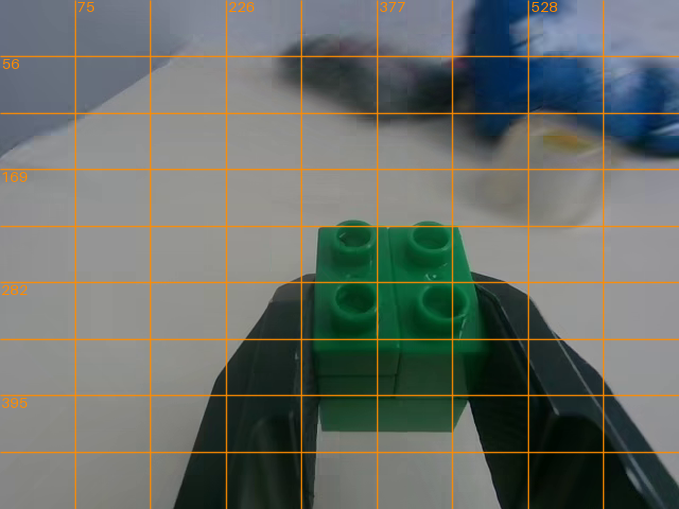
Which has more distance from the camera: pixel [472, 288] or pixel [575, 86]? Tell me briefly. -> Pixel [575, 86] sits farther back.
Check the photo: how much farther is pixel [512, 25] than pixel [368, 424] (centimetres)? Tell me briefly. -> Roughly 30.1 centimetres farther from the camera.
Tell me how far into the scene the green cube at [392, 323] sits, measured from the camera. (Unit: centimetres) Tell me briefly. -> Depth: 7.5 centimetres.
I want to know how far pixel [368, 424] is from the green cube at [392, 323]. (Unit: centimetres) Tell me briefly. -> Close to 3.1 centimetres.
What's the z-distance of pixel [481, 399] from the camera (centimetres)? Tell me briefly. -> It's about 7.7 centimetres away.
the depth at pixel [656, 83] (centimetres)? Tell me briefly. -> The depth is 43.0 centimetres.
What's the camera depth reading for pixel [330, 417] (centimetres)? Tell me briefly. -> Estimated at 9.0 centimetres.
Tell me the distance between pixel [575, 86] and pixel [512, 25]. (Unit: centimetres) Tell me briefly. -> Just about 8.6 centimetres.
